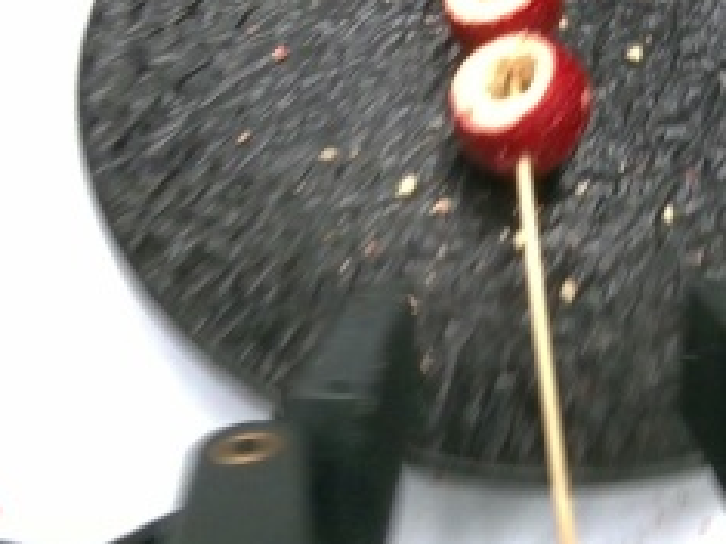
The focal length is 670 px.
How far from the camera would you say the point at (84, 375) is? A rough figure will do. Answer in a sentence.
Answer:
The depth is 6 inches.
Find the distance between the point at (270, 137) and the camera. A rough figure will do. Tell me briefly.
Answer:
Depth: 6 inches.
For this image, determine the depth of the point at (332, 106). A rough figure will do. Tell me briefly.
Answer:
7 inches.
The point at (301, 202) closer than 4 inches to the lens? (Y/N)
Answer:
N
